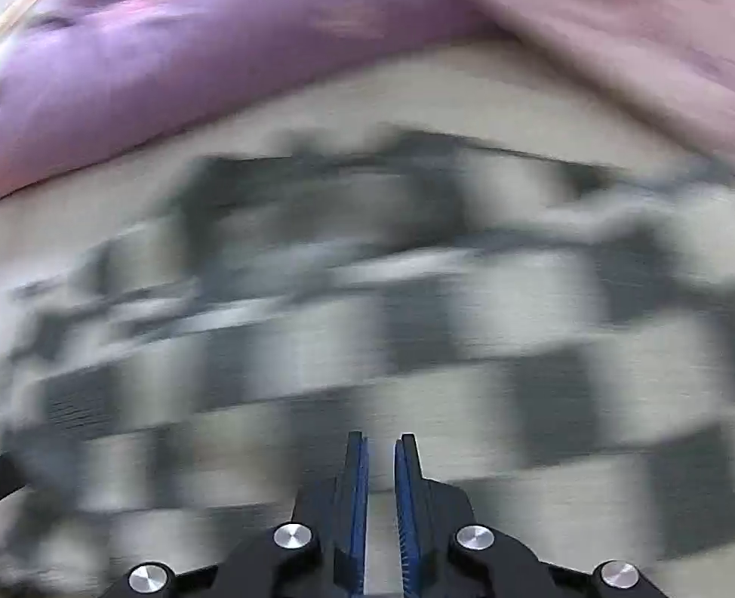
1. In the actual world, the surface at (x=202, y=21) is how far from the surface at (x=293, y=421), in mm?
422
2. What's the camera's distance to the surface at (x=83, y=133), in mm?
438
3. How much farther than the surface at (x=293, y=421) is the surface at (x=84, y=291) from the camera, in mm?
113
4. If I'm looking through this camera, how far away is the surface at (x=637, y=551), in mm?
191
5. Tell me the distance between the camera and the surface at (x=137, y=46). Use mm.
432
6. How far is the surface at (x=641, y=39) from me, looking through this camera, in mm?
279
7. Need depth of the surface at (x=202, y=21) from the camera. Use mm.
409
8. Find the distance between the surface at (x=84, y=291) and the surface at (x=637, y=551). Use mm.
491
